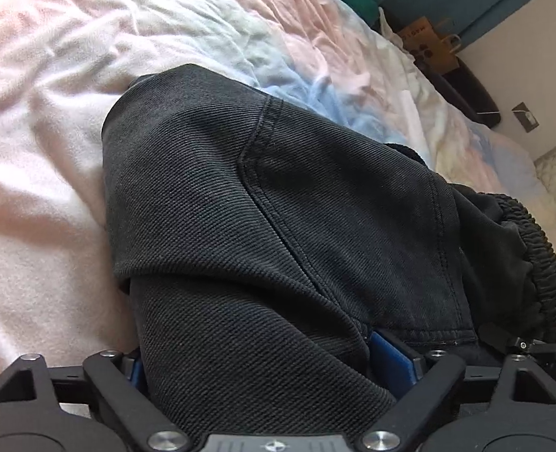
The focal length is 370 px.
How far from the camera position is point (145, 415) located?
2.65 inches

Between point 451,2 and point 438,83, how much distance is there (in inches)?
35.36

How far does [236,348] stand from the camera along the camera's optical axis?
10.5 cm

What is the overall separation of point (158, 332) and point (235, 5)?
46.5cm

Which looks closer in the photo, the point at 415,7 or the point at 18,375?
the point at 18,375

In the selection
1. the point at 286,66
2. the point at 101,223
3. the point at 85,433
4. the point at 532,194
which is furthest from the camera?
the point at 532,194

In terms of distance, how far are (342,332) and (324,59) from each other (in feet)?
1.568

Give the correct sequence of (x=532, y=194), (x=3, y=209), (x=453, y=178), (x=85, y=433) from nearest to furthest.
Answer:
(x=85, y=433) → (x=3, y=209) → (x=453, y=178) → (x=532, y=194)

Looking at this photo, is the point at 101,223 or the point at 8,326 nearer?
the point at 8,326

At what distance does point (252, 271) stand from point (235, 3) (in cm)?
45.9

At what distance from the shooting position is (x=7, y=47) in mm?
170

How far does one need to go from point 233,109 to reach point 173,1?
285mm

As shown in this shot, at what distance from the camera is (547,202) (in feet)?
3.373

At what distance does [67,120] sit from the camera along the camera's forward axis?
0.592 feet

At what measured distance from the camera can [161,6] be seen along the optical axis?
0.313m

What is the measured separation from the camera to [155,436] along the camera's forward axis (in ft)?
0.199

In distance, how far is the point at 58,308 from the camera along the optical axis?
13.2 centimetres

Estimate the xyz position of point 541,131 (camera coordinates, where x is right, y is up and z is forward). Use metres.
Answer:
(1.357, 0.509, 1.490)

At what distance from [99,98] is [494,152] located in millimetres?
1328

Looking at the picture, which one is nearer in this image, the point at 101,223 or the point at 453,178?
the point at 101,223

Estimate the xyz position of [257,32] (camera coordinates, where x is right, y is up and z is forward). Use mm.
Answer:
(-26, 251, 427)

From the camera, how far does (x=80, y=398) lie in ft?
0.266

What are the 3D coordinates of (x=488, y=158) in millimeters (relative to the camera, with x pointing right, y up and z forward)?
(671, 224, 1024)
